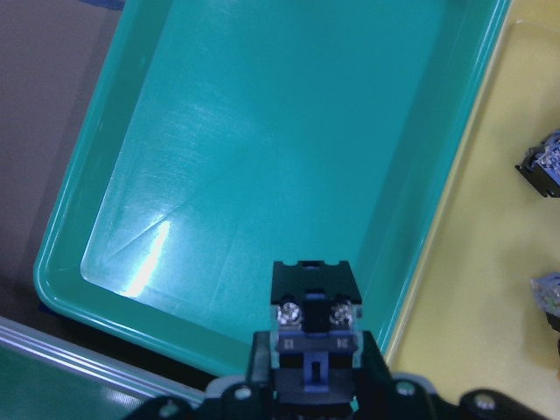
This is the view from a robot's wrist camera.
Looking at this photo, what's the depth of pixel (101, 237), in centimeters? Approx. 30.8 centimeters
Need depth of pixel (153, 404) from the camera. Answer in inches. Approx. 4.1 inches
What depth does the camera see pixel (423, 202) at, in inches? Approx. 10.7 inches
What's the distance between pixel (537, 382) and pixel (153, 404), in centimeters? Approx. 30.4 centimeters
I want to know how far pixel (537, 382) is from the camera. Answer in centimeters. Approx. 29.8 centimeters
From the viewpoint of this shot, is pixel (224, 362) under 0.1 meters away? Nope
